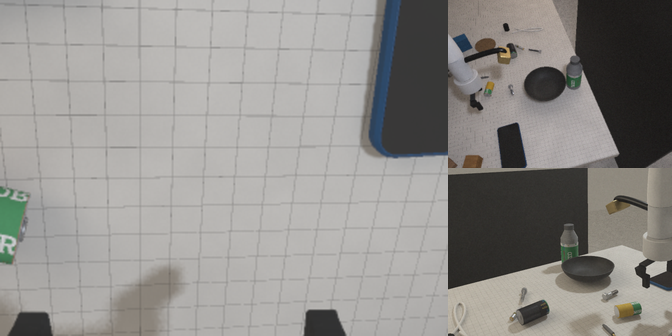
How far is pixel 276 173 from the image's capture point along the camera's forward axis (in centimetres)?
22.2

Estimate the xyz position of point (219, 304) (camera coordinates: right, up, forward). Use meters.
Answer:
(-0.002, -0.059, 0.242)

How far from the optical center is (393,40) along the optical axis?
0.660 feet

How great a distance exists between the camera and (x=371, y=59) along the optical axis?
211 millimetres

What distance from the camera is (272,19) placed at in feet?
0.654

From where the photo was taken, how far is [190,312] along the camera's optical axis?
0.790ft

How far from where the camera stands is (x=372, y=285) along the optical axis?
25.2 cm

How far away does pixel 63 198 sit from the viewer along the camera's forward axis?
0.211 m

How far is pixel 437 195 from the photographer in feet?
0.783

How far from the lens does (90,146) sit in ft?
0.673

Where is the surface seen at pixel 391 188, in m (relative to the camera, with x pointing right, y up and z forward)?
(0.067, -0.009, 0.234)

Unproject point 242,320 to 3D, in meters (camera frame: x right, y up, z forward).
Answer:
(0.008, -0.067, 0.247)
